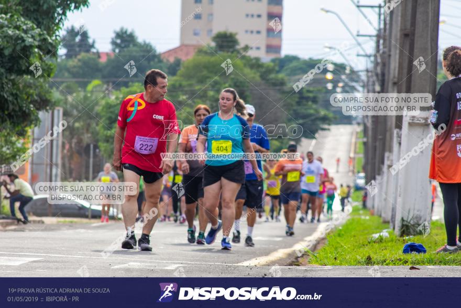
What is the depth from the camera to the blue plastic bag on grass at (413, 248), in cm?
814.8
